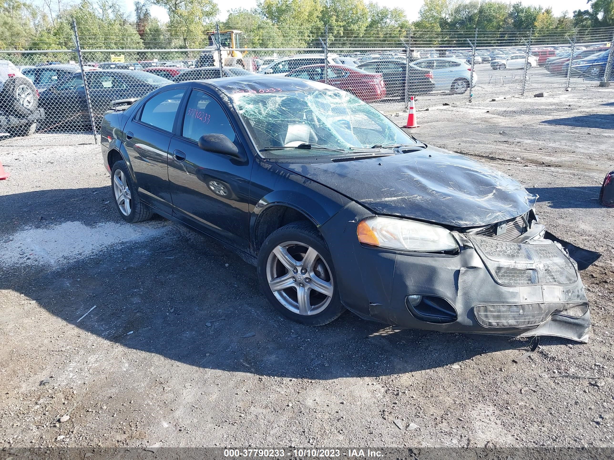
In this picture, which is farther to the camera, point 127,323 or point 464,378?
point 127,323

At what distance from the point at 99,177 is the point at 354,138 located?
17.5 feet

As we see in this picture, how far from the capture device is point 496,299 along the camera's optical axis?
2719mm

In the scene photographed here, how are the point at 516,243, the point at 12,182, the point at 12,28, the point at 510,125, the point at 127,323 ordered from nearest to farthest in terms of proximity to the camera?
the point at 516,243
the point at 127,323
the point at 12,182
the point at 510,125
the point at 12,28

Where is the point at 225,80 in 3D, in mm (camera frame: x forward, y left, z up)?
(4516, 762, 1399)

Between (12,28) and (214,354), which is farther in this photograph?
(12,28)

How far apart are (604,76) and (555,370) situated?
2438 cm

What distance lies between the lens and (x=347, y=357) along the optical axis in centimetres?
304

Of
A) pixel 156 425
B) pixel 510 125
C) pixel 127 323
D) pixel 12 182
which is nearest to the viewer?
pixel 156 425

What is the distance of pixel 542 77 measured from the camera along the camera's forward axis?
2555 centimetres

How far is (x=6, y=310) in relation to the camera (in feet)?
12.2

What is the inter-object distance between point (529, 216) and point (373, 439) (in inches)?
76.8

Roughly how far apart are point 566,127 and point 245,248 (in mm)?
10713

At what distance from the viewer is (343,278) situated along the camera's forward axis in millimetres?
2939

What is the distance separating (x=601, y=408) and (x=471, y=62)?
19112 mm

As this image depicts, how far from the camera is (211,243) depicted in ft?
16.2

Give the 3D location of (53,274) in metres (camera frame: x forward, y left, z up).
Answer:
(4.34, 2.28, -0.40)

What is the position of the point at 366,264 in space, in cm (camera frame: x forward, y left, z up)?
(283, -35, -20)

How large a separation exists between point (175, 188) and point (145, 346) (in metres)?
1.65

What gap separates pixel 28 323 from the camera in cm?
352

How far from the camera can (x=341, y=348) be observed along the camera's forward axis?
312 cm

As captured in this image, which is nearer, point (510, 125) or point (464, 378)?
point (464, 378)

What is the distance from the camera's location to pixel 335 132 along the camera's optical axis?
159 inches
